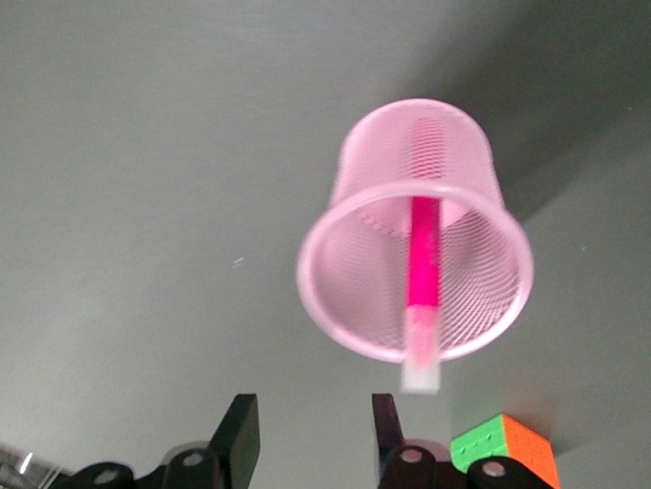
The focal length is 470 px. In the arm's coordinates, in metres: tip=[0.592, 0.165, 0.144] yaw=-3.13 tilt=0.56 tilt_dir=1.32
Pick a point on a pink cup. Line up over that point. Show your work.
Pink cup: pixel (352, 246)
Going straight down, the gripper lands at: (336, 341)
Gap right in the image ≈ -0.001 m
Gap up in the image ≈ 0.013 m
Image right, in the arm's axes = (cos(yaw), sin(yaw)) = (cos(-3.13), sin(-3.13)) = (-1.000, -0.012)
Image up, in the arm's axes = (-sin(yaw), cos(yaw)) = (0.012, -1.000)
Move = gap right × image right + gap up × image up = -0.001 × (-1.000, -0.012) + 0.013 × (0.012, -1.000) = (0.001, -0.013) m
Goal = tip + move = (0.592, 0.165) + (0.001, -0.013) = (0.593, 0.152) m
Distance to move = √(0.001² + (-0.013)²) = 0.013 m
Lined up already (within 0.02 m)? 0.013 < 0.02, so yes
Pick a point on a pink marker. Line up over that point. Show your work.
Pink marker: pixel (422, 259)
Going straight down, the gripper lands at: (336, 341)
Gap right in the image ≈ 0.034 m
Gap up in the image ≈ 0.022 m
Image right, in the arm's axes = (cos(yaw), sin(yaw)) = (cos(-3.13), sin(-3.13)) = (-1.000, -0.012)
Image up, in the arm's axes = (-sin(yaw), cos(yaw)) = (0.012, -1.000)
Move = gap right × image right + gap up × image up = 0.034 × (-1.000, -0.012) + 0.022 × (0.012, -1.000) = (-0.034, -0.022) m
Goal = tip + move = (0.592, 0.165) + (-0.034, -0.022) = (0.558, 0.143) m
Distance to move = √((-0.034)² + (-0.022)²) = 0.040 m
Lined up already (within 0.02 m)? 0.040 ≥ 0.02, so no
